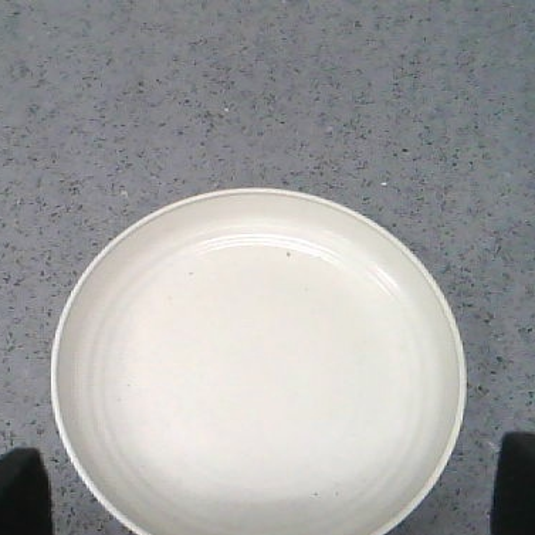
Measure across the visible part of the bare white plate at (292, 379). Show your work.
Actual size ≈ 19.1 cm
Edge pixels: (51, 379), (464, 379)
Size in pixels = 464 - 51 = 413 px
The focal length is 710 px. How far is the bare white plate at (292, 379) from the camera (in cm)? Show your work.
Distance = focal length · actual size / size in pixels = 710 · 19.1 / 413 = 32.8 cm
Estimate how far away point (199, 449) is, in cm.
32.9
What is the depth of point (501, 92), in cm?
46.3
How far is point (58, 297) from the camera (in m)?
0.37
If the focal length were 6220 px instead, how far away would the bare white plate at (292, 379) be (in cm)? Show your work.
Distance = focal length · actual size / size in pixels = 6220 · 19.1 / 413 = 287.7 cm
